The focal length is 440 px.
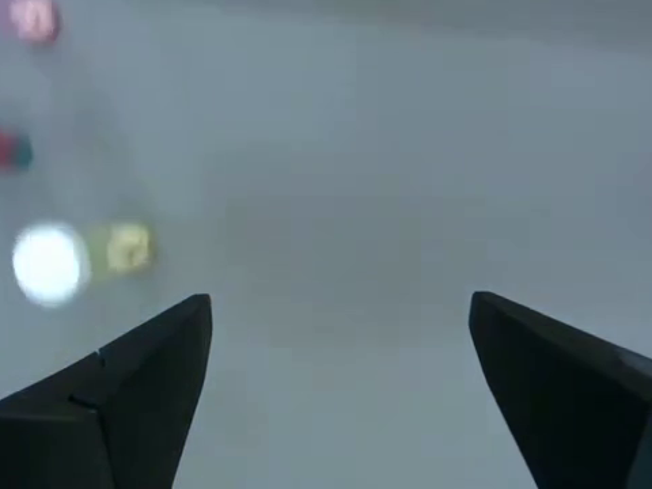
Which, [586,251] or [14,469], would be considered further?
[586,251]

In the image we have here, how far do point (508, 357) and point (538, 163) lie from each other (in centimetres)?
12.4

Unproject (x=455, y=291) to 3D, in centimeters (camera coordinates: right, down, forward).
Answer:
(5.8, 2.1, 19.9)

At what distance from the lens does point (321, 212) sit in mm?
202

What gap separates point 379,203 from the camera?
7.81 inches

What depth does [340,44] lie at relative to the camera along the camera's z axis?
0.631ft

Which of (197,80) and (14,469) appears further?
(197,80)

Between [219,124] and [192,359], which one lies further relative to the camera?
[219,124]

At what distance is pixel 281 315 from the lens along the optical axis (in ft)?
0.690

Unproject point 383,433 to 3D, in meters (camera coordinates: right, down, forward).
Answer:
(0.028, 0.091, 0.212)

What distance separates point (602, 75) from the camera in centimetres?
18.2

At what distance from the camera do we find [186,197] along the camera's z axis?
208mm

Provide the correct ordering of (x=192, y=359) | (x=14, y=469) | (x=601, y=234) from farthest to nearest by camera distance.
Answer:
(x=601, y=234) → (x=192, y=359) → (x=14, y=469)

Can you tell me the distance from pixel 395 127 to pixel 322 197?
45mm

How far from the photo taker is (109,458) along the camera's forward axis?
2.34 inches

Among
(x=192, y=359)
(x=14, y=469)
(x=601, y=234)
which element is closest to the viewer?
(x=14, y=469)

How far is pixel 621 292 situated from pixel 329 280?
126mm

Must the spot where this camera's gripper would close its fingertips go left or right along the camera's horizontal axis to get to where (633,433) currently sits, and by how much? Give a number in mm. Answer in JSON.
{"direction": "right", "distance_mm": 36}

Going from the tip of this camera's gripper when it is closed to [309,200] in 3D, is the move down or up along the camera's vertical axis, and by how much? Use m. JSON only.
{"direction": "up", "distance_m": 0.039}

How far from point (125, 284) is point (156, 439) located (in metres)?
0.160

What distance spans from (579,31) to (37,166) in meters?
0.255

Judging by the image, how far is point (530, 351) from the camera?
0.086 meters

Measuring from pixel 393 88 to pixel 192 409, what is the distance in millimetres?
155

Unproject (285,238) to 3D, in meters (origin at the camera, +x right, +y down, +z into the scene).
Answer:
(-0.019, -0.003, 0.205)

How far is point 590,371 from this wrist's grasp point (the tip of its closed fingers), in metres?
0.052

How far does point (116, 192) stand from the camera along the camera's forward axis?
212 millimetres

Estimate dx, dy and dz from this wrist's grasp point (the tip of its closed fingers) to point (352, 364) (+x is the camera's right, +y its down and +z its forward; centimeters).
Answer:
(0.5, 3.8, 10.0)
